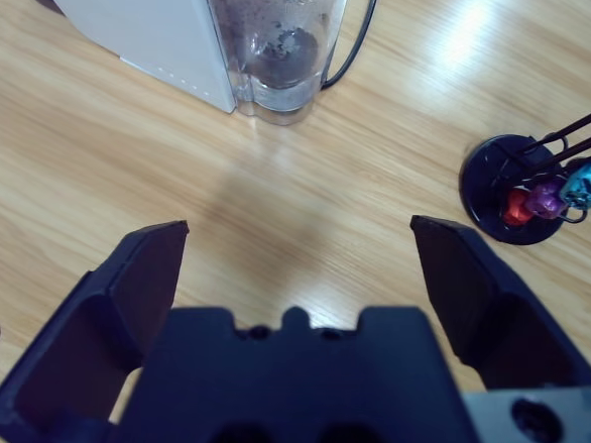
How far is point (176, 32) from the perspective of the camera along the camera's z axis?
21.4 cm

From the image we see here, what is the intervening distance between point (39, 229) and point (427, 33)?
427 millimetres

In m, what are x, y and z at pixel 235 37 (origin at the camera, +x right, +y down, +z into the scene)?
(-0.039, -0.119, 0.201)

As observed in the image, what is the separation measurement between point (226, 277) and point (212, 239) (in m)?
0.04

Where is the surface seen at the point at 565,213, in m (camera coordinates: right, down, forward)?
(0.260, -0.008, 0.286)

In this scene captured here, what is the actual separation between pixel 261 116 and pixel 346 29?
133mm

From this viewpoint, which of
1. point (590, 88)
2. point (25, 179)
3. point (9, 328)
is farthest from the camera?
point (590, 88)

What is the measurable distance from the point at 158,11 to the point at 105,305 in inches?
8.25

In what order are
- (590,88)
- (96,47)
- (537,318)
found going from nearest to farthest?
(537,318) < (96,47) < (590,88)

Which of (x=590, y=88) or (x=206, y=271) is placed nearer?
(x=206, y=271)

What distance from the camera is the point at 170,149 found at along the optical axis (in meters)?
0.29

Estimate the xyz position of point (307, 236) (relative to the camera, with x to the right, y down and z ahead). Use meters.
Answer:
(0.011, 0.014, 0.281)

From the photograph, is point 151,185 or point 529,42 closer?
point 151,185

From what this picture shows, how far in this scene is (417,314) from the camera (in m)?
0.05

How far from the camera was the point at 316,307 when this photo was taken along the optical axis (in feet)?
0.89

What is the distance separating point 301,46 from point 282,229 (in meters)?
0.15

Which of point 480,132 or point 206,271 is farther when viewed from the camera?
point 480,132

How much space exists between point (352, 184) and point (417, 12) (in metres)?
0.20

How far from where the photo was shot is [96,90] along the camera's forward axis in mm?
293

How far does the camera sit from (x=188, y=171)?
28.5 centimetres

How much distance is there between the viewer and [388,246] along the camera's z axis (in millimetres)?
283

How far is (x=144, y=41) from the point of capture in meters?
0.25

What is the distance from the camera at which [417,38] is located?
1.060 ft
